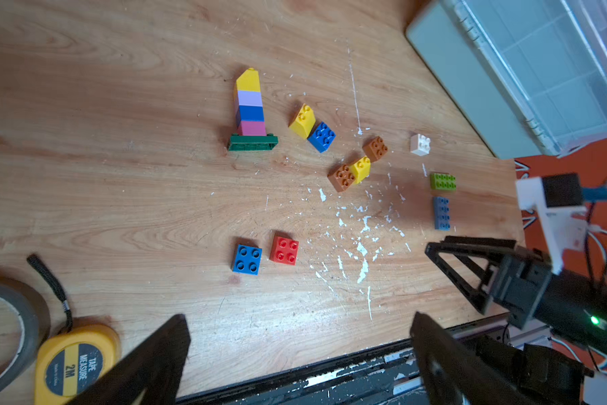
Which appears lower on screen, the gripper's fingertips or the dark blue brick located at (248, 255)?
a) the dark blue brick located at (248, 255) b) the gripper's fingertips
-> b)
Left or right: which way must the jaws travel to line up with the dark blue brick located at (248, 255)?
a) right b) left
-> b)
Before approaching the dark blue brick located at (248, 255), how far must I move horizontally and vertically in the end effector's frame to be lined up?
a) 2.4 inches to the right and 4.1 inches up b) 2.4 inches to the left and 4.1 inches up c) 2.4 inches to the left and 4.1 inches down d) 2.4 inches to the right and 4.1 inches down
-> c)
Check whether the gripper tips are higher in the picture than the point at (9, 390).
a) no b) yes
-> b)
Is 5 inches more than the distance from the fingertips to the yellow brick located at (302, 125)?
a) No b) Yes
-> a)
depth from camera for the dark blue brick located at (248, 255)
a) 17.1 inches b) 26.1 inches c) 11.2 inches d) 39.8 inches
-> c)
